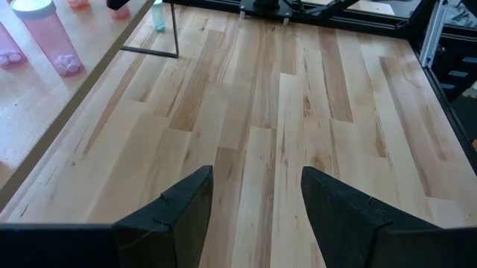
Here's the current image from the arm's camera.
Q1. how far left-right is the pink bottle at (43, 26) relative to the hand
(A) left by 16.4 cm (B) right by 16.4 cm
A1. (A) left by 16.4 cm

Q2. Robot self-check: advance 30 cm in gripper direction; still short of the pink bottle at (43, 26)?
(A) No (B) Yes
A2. (A) No

